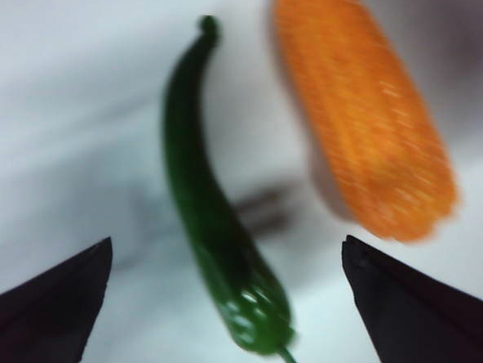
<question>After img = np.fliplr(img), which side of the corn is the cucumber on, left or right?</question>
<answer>right</answer>
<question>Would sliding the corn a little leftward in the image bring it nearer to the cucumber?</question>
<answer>yes</answer>
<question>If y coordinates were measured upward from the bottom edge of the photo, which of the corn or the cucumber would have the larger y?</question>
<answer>the corn</answer>
